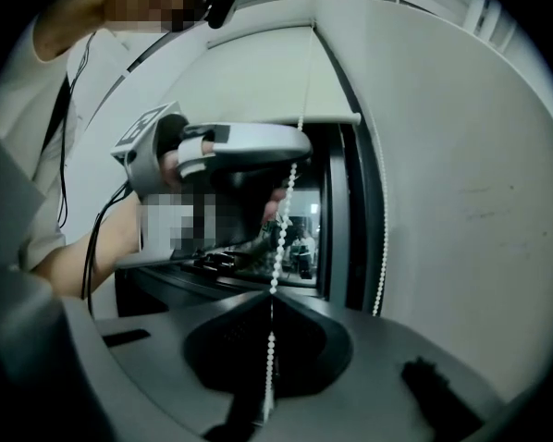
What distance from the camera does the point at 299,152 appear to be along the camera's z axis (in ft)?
0.388

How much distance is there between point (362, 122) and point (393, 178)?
0.159m

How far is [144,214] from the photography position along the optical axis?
0.099 metres

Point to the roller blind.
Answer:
[253,76]

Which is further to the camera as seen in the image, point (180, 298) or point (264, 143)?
point (180, 298)

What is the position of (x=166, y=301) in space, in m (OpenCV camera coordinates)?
(-0.306, 0.227, 0.296)

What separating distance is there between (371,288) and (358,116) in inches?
13.02

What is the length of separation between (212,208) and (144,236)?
0.234 ft

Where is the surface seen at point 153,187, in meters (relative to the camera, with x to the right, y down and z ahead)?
(-0.110, -0.030, 0.098)

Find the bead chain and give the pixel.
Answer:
(288, 197)

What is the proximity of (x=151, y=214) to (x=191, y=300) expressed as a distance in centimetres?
28.5

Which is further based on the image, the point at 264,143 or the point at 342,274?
the point at 342,274

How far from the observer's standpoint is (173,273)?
314 mm

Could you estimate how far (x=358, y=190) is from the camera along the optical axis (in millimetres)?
231

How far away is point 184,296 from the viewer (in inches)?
11.32

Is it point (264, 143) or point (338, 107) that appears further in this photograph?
point (338, 107)

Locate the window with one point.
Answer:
(302, 239)

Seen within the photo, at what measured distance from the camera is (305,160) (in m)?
0.126

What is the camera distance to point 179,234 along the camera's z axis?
10.5 centimetres

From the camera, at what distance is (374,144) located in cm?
21.6
